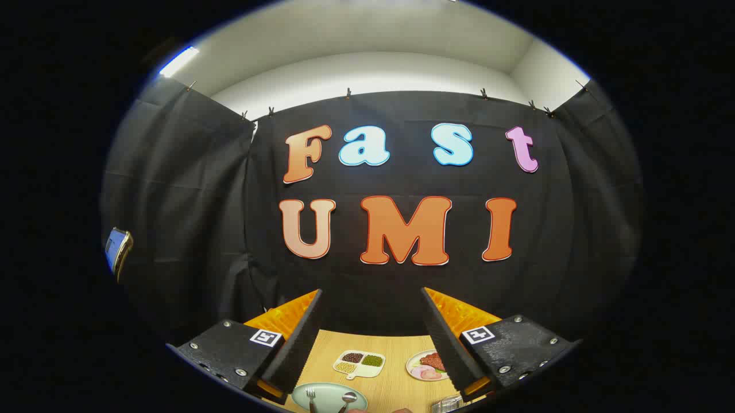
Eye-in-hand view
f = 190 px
- How far apart are the spot at pixel (217, 205) and the spot at pixel (427, 284) in real space, point to point, in centimetres?
- Approx. 115.7 cm
- From the camera, how far is the spot at pixel (464, 218), in centimetres?
- Approx. 70.3 cm
- What is the depth value of the spot at pixel (286, 162), in centimetres?
- Approx. 89.8 cm
- How far off is the spot at pixel (300, 188) from whoever took this picture, in centimetres?
- Approx. 86.1 cm
